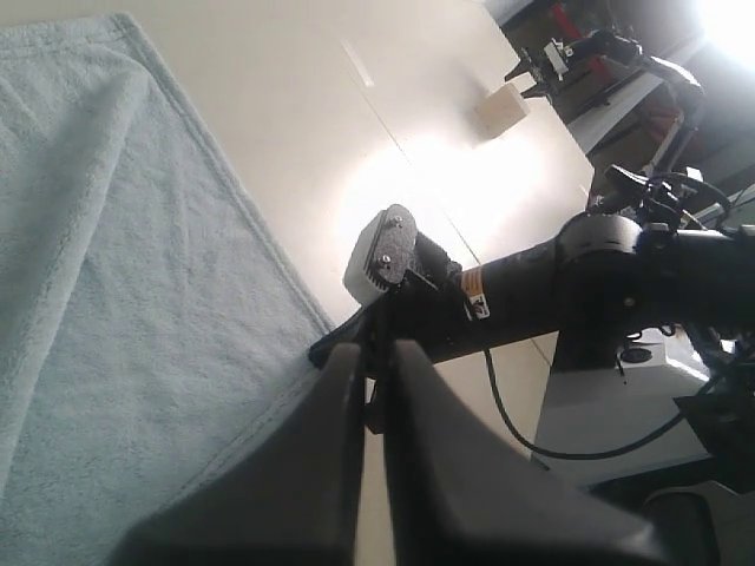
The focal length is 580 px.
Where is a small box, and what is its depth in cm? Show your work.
Location: (499, 111)
Edges: (491, 94), (513, 126)
Size in the image = √((513 − 491)² + (126 − 94)²) = 39 px
Physical size ≈ 8.0 cm
Distance from the camera = focal length × physical size / size in the image = 580 × 8.0 / 39 = 119.0 cm
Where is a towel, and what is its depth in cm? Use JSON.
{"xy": [106, 295], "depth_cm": 35.9}
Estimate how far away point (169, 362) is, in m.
0.369
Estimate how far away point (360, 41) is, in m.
0.896
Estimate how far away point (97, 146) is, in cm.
39.8
